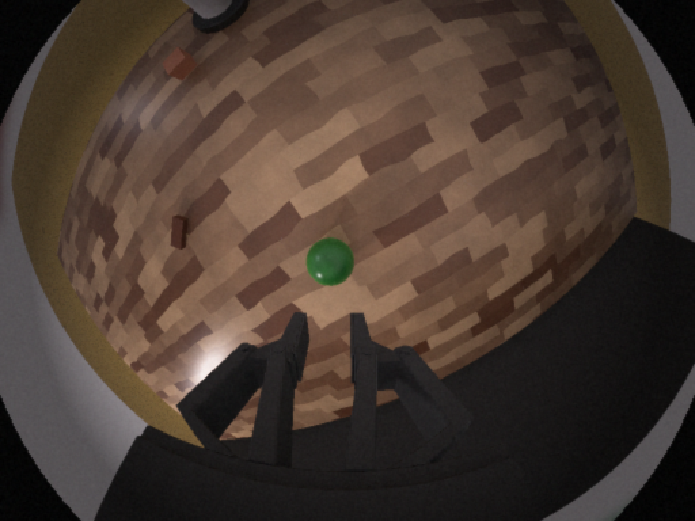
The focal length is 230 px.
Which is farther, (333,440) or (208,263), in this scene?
(333,440)

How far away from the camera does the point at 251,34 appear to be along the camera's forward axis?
185mm

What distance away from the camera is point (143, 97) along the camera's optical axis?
0.200m

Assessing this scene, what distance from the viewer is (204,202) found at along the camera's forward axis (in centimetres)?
27.1

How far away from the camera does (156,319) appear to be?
1.141 feet

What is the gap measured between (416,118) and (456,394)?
46.4cm

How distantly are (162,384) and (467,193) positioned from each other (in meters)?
0.823

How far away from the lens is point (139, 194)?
260 millimetres

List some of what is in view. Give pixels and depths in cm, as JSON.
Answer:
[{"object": "cube", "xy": [179, 65], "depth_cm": 17.1}, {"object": "ball", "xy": [330, 261], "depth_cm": 24.2}, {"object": "block", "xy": [179, 232], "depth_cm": 27.2}]

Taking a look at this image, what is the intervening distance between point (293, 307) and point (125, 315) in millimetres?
443

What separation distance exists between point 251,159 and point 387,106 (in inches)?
6.99

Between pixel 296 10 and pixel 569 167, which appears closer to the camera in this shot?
pixel 296 10

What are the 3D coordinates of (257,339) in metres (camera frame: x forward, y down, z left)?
(0.352, 0.133, 0.151)

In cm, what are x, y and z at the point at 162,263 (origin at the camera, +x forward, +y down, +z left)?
(30.4, 0.6, 31.3)

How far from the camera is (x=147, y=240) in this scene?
0.289 metres

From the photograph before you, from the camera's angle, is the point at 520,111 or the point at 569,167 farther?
the point at 569,167

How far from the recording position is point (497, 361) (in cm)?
35.9

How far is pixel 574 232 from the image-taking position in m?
0.279
